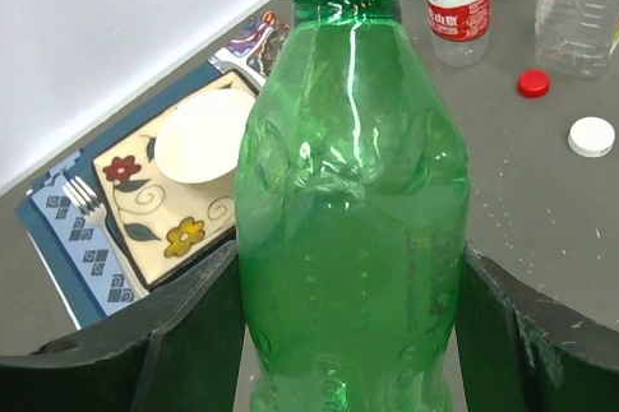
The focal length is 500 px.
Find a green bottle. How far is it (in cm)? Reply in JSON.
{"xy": [354, 171], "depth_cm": 10.5}
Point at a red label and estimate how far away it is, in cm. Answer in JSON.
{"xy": [463, 22], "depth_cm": 50.3}
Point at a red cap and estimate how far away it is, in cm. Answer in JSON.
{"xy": [535, 82], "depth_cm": 51.9}
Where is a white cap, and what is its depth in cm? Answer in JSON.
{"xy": [591, 137], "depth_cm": 47.2}
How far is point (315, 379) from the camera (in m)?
0.122
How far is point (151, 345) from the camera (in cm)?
7.7
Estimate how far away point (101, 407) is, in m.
0.062
